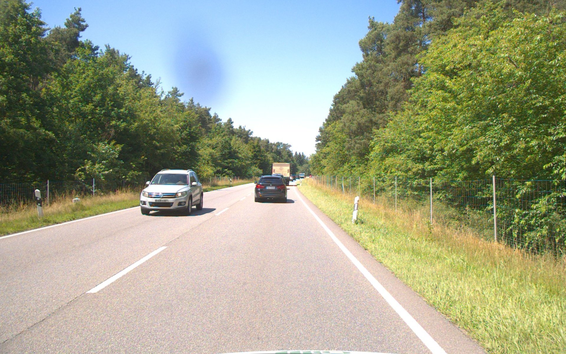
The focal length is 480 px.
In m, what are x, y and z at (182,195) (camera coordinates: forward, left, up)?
(18.65, 4.14, -0.79)

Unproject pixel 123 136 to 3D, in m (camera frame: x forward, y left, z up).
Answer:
(36.49, 12.59, 2.73)

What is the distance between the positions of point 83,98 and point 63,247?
28548 mm

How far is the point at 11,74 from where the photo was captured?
28.7 metres

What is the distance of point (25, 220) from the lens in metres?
13.8

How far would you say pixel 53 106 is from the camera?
28846 mm

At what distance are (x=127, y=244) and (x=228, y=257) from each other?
9.13 ft

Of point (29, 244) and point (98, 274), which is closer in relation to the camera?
point (98, 274)

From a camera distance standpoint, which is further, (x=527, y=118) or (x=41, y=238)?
(x=527, y=118)

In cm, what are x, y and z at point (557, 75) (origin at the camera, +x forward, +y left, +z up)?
(1439, -816, 283)

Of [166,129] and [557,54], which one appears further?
[166,129]

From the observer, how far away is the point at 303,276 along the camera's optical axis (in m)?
7.33

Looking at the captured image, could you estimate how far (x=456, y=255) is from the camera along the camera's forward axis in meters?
8.95

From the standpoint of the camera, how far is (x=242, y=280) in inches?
272

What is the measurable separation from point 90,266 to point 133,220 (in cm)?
785

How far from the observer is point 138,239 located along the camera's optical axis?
36.3 feet

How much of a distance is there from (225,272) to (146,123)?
3457 centimetres

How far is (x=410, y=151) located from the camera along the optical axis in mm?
27801

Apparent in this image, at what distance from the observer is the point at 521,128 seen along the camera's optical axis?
531 inches

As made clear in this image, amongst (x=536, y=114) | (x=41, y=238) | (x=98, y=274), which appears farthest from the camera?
(x=536, y=114)

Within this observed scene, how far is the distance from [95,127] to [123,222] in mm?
24594

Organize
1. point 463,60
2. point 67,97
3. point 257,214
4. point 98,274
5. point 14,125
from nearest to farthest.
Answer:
point 98,274, point 463,60, point 257,214, point 14,125, point 67,97

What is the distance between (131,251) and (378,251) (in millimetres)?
4837
